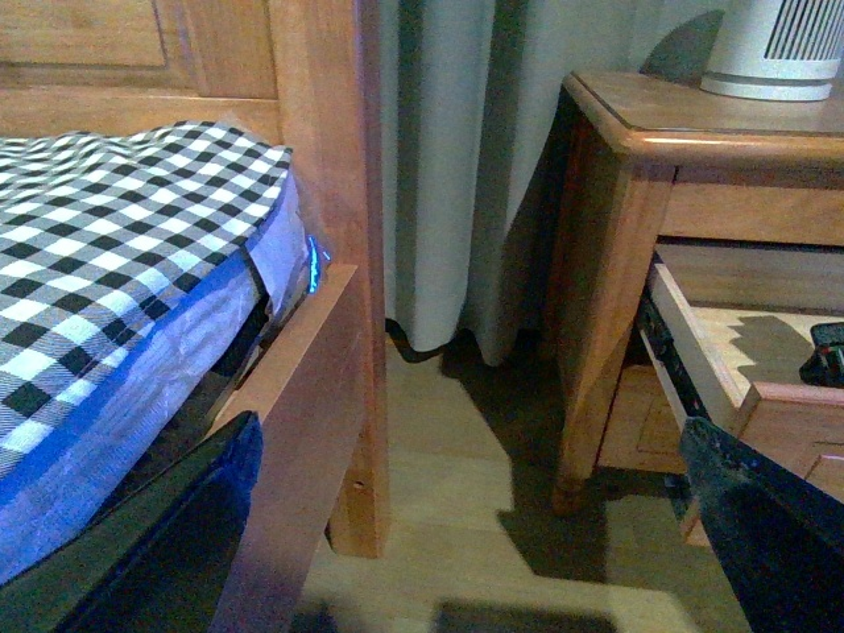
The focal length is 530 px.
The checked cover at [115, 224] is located 22.0cm from the end effector's fingertips.
